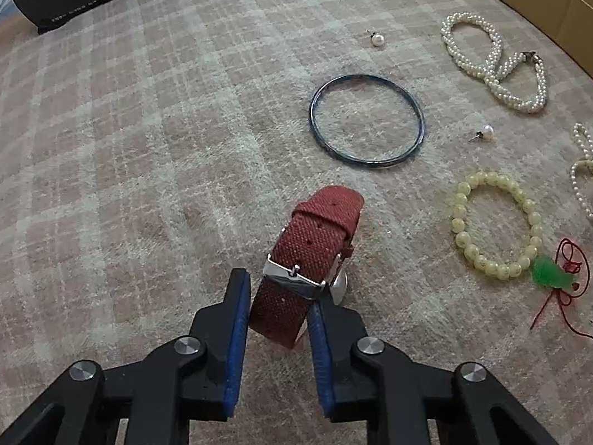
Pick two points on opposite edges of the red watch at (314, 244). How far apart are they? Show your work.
Physical size ≈ 5.8 cm
Endpoints: (264, 335), (347, 188)
Apparent size = sqrt((347 - 264)^2 + (335 - 188)^2) = 169 px
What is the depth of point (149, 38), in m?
0.241
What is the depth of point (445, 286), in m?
0.141
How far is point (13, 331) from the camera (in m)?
0.137
